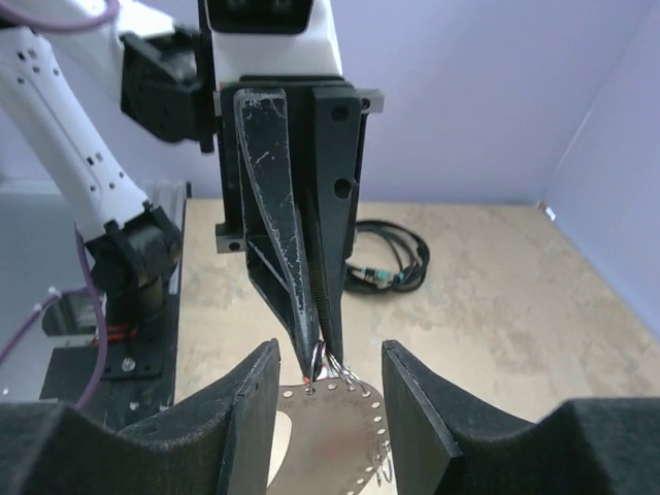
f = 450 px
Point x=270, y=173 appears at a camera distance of 7.7 inches.
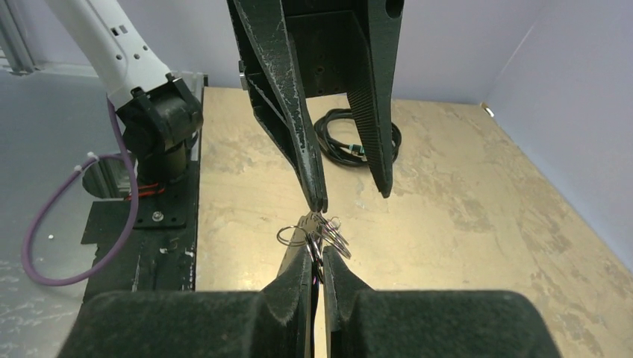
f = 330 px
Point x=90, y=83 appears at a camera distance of 23.1 inches.
